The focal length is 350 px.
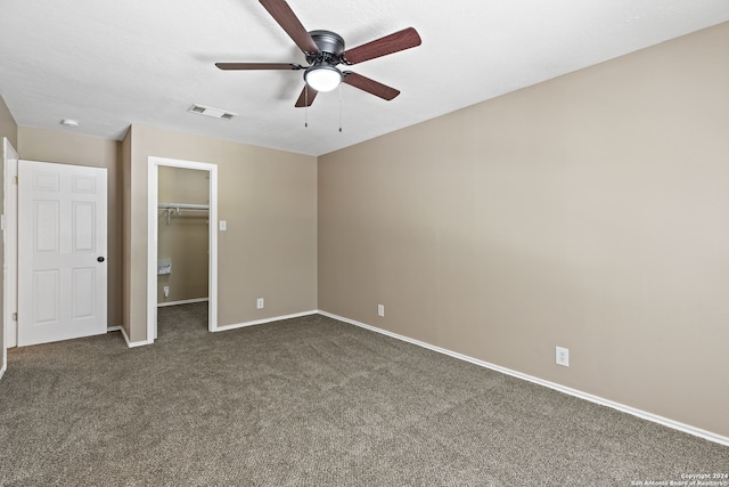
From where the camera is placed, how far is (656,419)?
2.25 metres

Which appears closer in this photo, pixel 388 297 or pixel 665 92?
pixel 665 92

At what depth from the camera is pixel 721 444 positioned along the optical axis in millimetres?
2012

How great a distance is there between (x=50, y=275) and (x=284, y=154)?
3013 millimetres

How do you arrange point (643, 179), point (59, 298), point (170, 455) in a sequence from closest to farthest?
1. point (170, 455)
2. point (643, 179)
3. point (59, 298)

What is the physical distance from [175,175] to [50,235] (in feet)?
7.25

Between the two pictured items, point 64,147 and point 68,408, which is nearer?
point 68,408

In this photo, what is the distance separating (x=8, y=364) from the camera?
3.20 meters

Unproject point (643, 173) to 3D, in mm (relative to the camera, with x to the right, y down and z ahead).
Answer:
(1815, -453, 2297)

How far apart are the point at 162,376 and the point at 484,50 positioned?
349 cm

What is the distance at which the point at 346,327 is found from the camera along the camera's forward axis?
14.6ft

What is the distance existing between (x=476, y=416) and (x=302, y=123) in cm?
315

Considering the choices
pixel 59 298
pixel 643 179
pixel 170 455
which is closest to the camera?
pixel 170 455

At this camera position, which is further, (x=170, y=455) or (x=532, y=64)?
(x=532, y=64)

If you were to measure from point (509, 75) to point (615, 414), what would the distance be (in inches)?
97.8

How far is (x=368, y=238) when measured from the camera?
14.5 feet

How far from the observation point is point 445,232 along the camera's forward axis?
3516 mm

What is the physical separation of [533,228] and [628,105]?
1.02m

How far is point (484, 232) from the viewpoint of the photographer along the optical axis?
3182mm

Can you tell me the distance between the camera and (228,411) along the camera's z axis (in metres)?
2.39

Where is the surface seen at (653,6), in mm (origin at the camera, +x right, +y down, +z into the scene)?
(1536, -1261, 1875)

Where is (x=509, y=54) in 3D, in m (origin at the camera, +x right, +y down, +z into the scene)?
(0.97, -1.26, 2.35)

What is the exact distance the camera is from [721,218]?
2.03 metres
